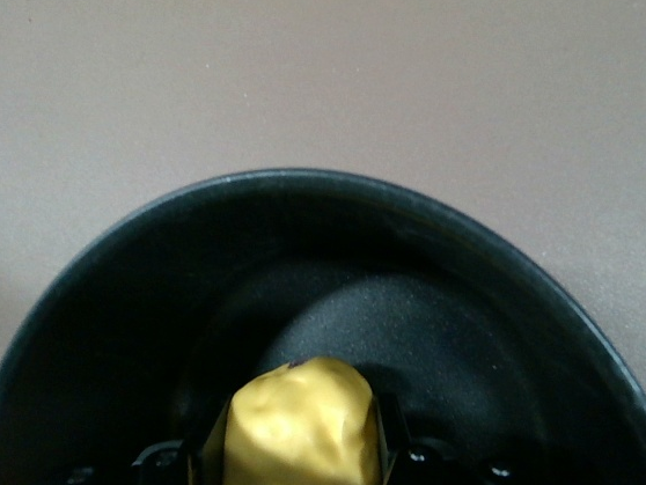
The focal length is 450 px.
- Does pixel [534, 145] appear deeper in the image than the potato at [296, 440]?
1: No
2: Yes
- 2
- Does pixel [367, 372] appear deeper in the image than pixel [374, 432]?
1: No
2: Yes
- 2
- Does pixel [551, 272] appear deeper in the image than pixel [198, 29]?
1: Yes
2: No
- 2
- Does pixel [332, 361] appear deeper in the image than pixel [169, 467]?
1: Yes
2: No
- 1
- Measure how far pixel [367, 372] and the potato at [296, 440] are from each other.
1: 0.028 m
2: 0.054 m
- 2
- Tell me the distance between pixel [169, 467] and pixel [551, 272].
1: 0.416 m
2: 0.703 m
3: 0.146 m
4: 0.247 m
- 3
